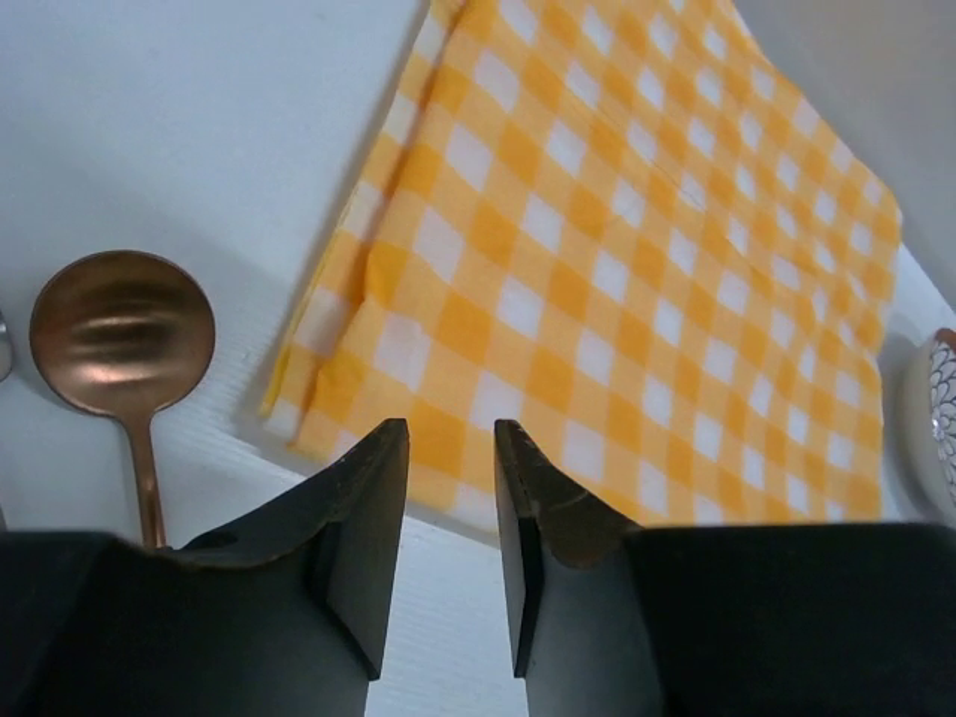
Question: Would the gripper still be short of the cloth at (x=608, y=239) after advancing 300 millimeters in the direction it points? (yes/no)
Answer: No

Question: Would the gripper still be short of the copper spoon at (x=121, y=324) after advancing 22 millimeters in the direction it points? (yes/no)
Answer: Yes

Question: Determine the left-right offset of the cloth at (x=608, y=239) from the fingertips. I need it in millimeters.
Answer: right by 76

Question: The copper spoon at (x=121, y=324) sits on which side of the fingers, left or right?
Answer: left

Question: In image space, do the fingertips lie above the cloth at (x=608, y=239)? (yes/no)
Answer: No

